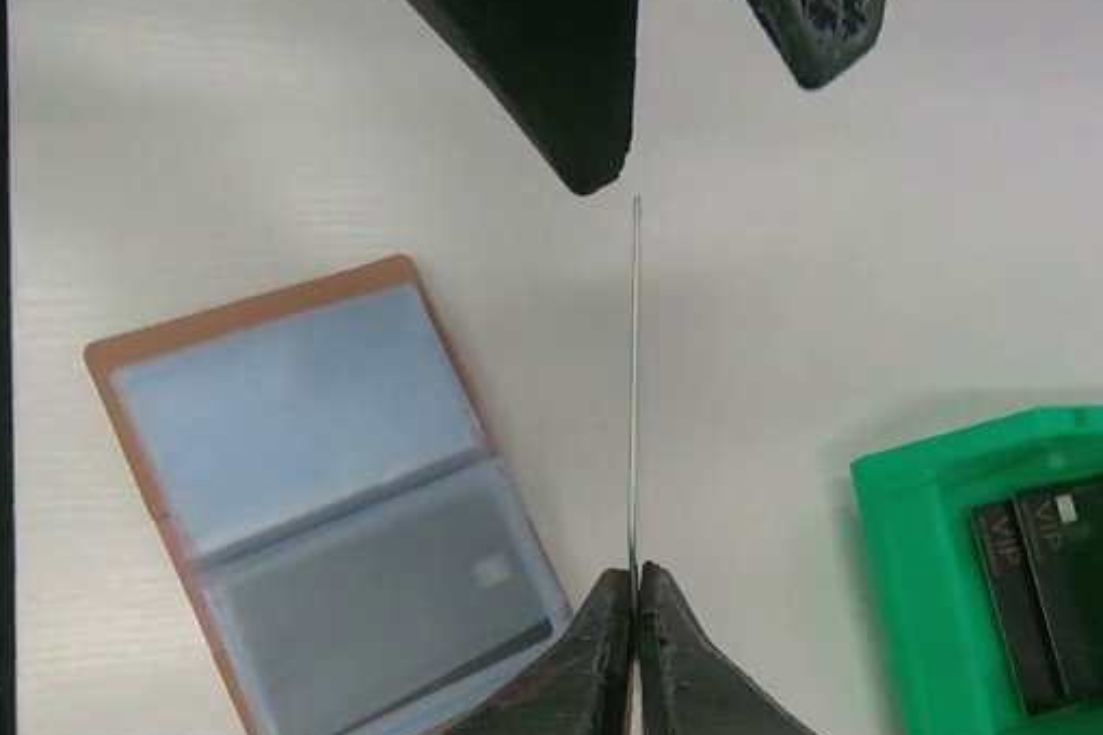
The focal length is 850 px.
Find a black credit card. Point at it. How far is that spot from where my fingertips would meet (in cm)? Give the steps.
Where the fingertips would meet: at (638, 591), depth ≈ 14.9 cm
Black credit card: at (993, 522), depth ≈ 34.6 cm
Ahead = object depth - fingertip depth = 34.6 - 14.9 = 19.7 cm
Right of the fingertips ≈ 14.1 cm
Down from the fingertips ≈ -0.1 cm
Straight-line distance = √(ahead² + right² + down²) = √(19.7² + 14.1² + (-0.1)²) = 24.2 cm
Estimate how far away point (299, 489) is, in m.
0.26
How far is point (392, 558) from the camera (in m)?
0.26
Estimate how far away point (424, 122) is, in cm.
31.1
